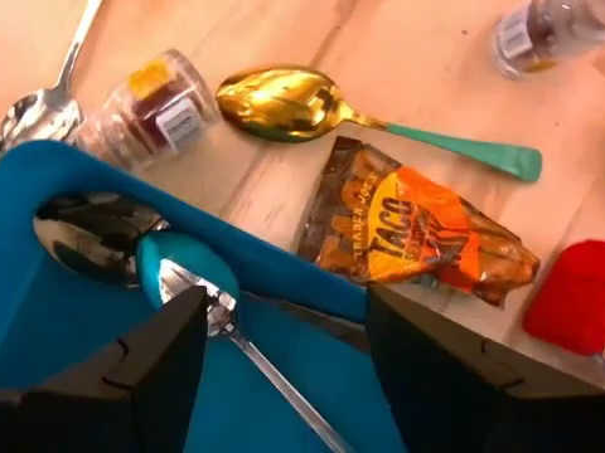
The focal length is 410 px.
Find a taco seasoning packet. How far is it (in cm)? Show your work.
Position in the image: (393, 230)
Opposite edges: (317, 195), (529, 281)
Span in pixels = √((529 − 317)² + (281 − 195)²) = 229 px
Real span ≈ 11.5 cm
Distance = focal length × real span ÷ span in pixels = 410 × 11.5 ÷ 229 = 20.6 cm
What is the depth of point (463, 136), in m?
0.242
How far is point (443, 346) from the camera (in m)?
0.072
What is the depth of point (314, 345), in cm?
22.9
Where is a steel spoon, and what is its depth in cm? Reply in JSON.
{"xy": [167, 247], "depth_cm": 16.7}
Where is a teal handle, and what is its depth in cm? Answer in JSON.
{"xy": [517, 159], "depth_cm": 23.9}
